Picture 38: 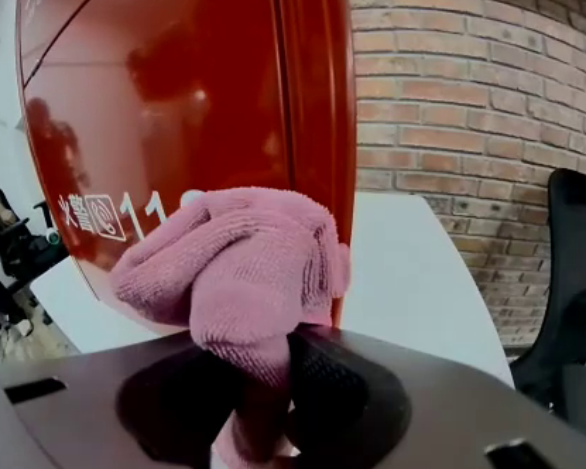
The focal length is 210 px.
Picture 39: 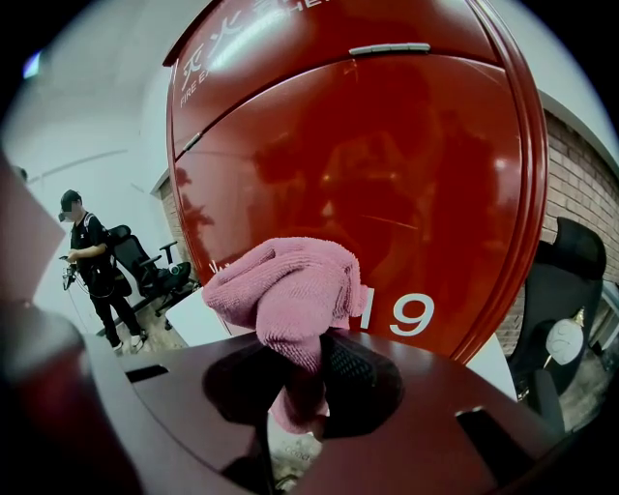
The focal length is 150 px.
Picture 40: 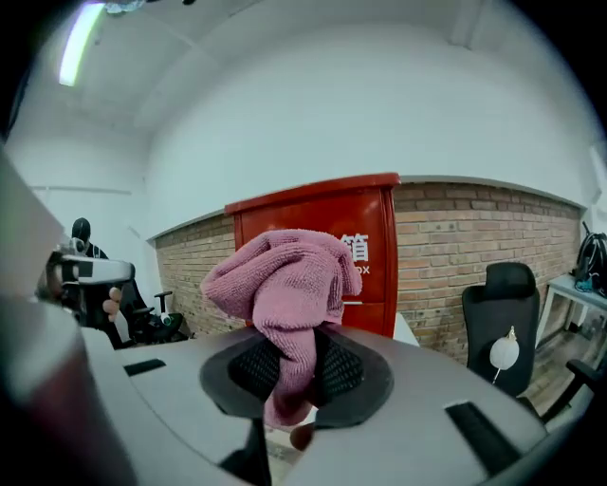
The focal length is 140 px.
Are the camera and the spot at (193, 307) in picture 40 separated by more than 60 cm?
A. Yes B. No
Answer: A. Yes
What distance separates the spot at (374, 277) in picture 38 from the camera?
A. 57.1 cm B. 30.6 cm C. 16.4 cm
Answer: B. 30.6 cm
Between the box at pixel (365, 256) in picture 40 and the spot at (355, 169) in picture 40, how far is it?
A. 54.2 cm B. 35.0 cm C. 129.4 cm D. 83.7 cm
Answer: A. 54.2 cm
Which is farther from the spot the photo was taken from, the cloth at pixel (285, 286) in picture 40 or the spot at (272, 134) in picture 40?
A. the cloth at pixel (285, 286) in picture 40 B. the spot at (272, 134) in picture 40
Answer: B. the spot at (272, 134) in picture 40
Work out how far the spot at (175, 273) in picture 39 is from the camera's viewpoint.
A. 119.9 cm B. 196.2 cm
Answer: A. 119.9 cm
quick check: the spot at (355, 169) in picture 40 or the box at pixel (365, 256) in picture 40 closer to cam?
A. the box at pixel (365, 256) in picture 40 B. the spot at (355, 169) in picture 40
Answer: A. the box at pixel (365, 256) in picture 40
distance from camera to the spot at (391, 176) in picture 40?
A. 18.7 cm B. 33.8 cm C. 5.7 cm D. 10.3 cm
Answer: A. 18.7 cm
